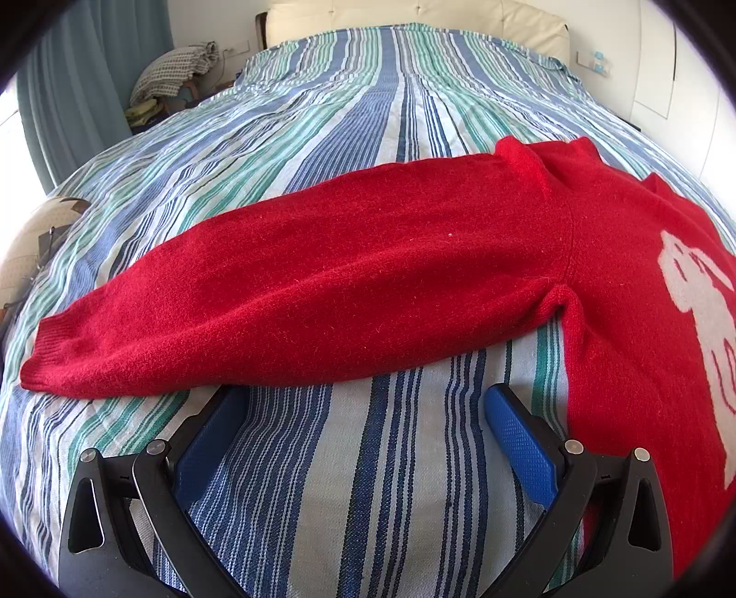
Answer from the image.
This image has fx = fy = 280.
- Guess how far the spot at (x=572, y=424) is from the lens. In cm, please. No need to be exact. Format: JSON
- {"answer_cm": 9}
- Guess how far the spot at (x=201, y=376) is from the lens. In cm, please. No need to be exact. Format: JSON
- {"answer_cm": 9}
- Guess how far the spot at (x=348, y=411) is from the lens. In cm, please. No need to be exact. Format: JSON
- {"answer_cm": 10}
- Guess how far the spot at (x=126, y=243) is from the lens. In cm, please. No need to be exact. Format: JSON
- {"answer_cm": 19}
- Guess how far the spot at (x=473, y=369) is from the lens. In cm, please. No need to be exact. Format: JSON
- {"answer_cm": 11}
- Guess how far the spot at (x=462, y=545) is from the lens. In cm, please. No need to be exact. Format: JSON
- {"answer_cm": 7}
